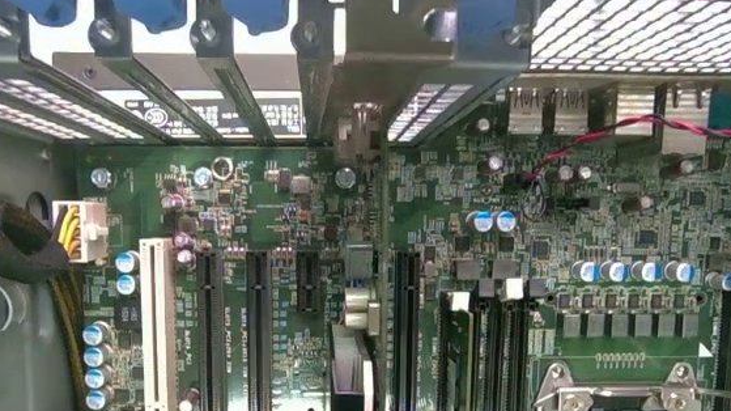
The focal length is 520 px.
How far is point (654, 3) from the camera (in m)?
0.12
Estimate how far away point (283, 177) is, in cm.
21.2
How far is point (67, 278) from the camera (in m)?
0.20
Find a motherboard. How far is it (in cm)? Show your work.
Position in the image: (536, 317)
Edge pixels: (86, 308), (718, 345)
Apparent size = √((718 - 86)² + (345 - 308)²) = 633 px
True size ≈ 27.3 cm
Depth = focal length · true size / apparent size = 520 · 27.3 / 633 = 22.4 cm
